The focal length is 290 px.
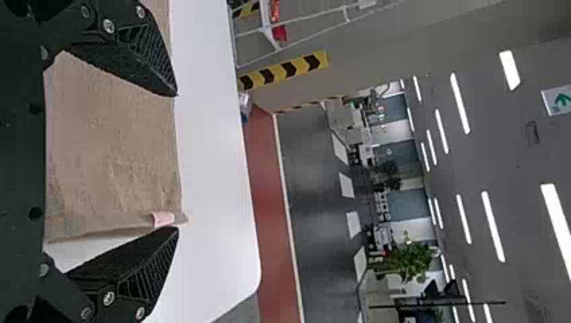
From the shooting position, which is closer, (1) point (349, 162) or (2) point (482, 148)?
(2) point (482, 148)

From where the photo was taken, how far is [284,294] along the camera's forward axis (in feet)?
8.68

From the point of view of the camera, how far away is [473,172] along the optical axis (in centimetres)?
607.5

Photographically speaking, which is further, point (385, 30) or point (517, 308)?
point (517, 308)

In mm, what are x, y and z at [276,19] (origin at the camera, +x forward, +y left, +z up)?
(2130, 96, 1030)

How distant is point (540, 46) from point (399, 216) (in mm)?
10006

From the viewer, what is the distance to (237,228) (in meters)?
0.51

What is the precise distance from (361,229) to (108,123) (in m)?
8.39

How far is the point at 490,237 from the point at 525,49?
4.07m

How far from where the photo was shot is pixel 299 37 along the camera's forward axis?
2.29 meters

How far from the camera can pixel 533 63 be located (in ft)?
9.91

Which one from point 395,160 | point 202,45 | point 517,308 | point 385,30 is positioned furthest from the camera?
point 395,160

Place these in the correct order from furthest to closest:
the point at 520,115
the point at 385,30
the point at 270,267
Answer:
the point at 520,115 → the point at 270,267 → the point at 385,30

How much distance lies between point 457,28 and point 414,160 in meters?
10.74

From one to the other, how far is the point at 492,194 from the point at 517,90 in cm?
239.4

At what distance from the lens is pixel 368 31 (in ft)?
6.89

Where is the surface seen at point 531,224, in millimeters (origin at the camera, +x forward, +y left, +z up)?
(3860, -3217, -852)

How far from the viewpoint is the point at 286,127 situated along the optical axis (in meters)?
3.69

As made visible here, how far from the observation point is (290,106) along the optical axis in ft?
9.77

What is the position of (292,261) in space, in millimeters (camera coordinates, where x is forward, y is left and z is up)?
(2970, -31, -1033)

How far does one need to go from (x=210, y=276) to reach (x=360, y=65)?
7.387ft

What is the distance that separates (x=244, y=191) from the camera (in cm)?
55.5

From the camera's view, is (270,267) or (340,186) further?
(340,186)
